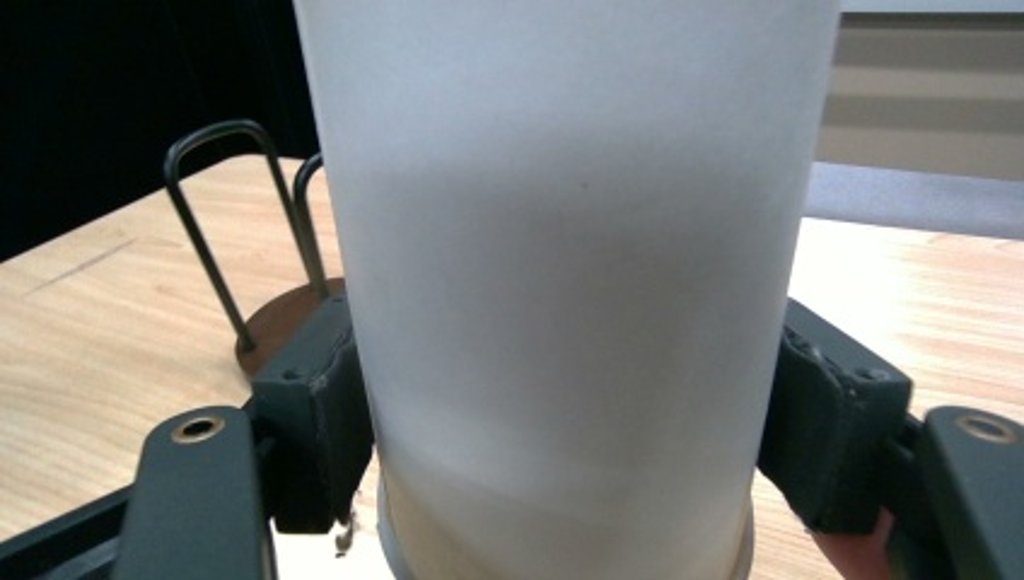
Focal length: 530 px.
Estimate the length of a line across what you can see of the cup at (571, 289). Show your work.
Actual span ≈ 5.3 cm
Edge pixels: (348, 289), (786, 289)
Apparent span = 786 − 348 = 438 px
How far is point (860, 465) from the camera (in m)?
0.071
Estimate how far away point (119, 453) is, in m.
0.262
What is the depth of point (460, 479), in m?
0.067
